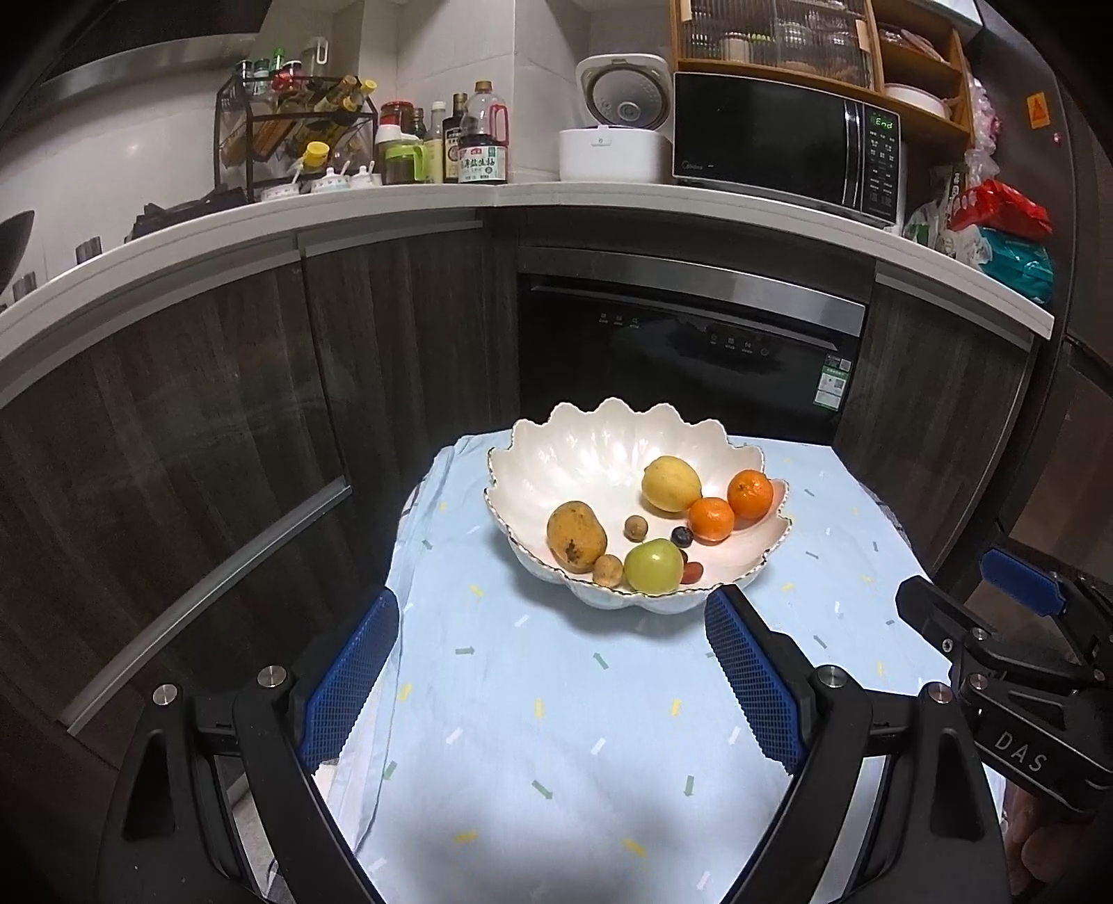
Prompt: Where should a highlight box go to cover the microwave at (x=787, y=147), right or left?
Response: right

Prompt: With columns numbered from the right edge, is the column shift that would bring the cabinet handle to the centre positive or negative?
Response: negative

Prompt: If the camera had to face away from the cabinet handle, which way would it rotate, left or right?
Response: right

